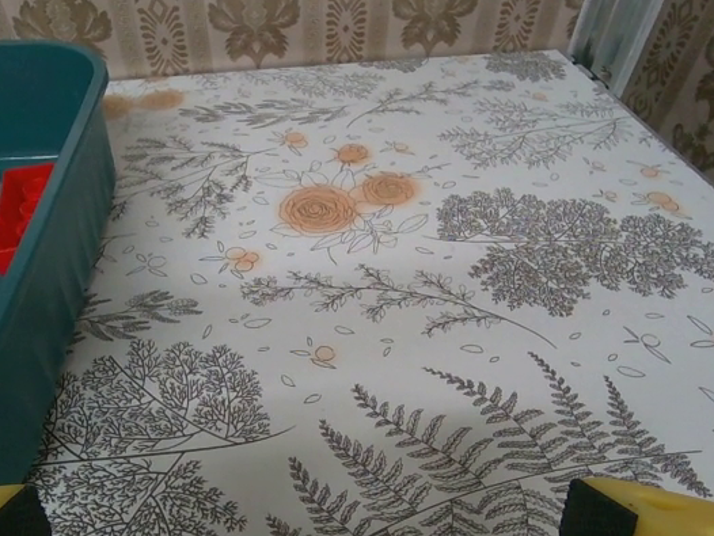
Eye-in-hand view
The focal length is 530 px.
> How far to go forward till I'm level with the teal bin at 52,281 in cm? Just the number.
9.7
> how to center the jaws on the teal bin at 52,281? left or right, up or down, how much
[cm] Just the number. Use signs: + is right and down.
[-8.5, -0.4]
